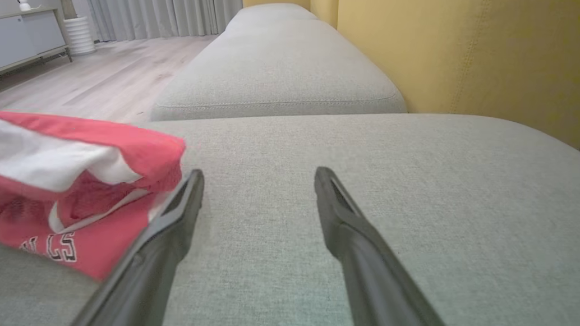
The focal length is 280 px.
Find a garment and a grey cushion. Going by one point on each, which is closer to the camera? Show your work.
Garment: at (68, 176), depth ≈ 16.6 cm
Grey cushion: at (485, 201), depth ≈ 22.1 cm
Depths: 16.6 < 22.1
Closer to the camera: garment
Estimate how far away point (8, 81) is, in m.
2.237
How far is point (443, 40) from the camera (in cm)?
49.3
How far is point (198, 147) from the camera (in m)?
0.317
